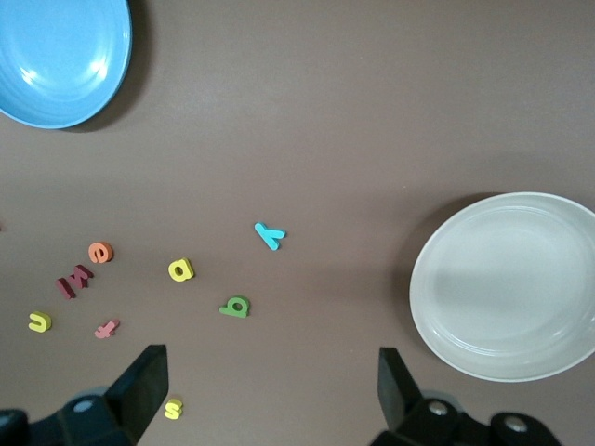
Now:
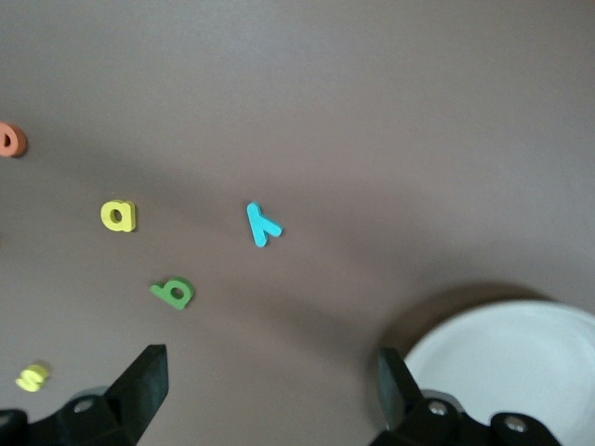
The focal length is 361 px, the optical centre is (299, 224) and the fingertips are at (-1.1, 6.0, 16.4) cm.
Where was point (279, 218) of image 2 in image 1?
[279, 225]
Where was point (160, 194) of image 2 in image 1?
[199, 245]
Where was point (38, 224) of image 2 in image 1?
[135, 297]
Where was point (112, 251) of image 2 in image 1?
[185, 295]
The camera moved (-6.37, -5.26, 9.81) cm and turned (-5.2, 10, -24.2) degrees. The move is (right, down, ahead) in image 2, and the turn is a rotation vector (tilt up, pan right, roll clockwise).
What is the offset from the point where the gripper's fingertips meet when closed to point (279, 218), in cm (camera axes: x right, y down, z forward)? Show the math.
Match in image 1: (279, 225)
Lens distortion: small
With the camera's turn undone = (279, 225) rotated by (5.2, -10, 24.2) degrees = (225, 171)
Disparity in x = 225 - 279 = -54 px
Pixels from centre = 225 - 299 = -74 px
Depth = (focal length * move right - pixels from centre * move ahead) / disparity = (361 * (-6.37) - (-74) * 9.81) / (-54) = (-2299.57 - (-725.94)) / (-54) = -1573.63 / (-54) = 29.1 cm
Right of the camera = (x - centre x) * depth / focal length = (279 - 299) * 29.1 / 361 = -1.6 cm
Down from the camera = (y - centre y) * depth / focal length = (218 - 224) * 29.1 / 361 = -0.5 cm
Offset = (right, down, depth) - fingertips = (-1.6, -0.5, 29.1) - (-1.1, 6.0, 16.4) = (-0.5, -6.5, 12.7) cm
Between the fingers? no
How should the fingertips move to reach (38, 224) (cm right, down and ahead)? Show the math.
Match in image 1: (135, 297)
Lens distortion: small
With the camera's turn undone = (135, 297) rotated by (5.2, -10, 24.2) degrees = (44, 176)
Disparity in y = 176 - 224 = -48 px
Pixels from centre = 176 - 224 = -48 px
Depth = (focal length * move down - pixels from centre * move ahead) / disparity = (361 * (-5.26) - (-48) * 9.81) / (-48) = (-1898.86 - (-470.88)) / (-48) = -1427.98 / (-48) = 29.7 cm
Right of the camera: about -21.8 cm
Down from the camera: about 0.0 cm
Offset = (right, down, depth) - fingertips = (-21.8, 0.0, 29.7) - (-1.1, 6.0, 16.4) = (-20.7, -6.0, 13.3) cm
Between the fingers? no
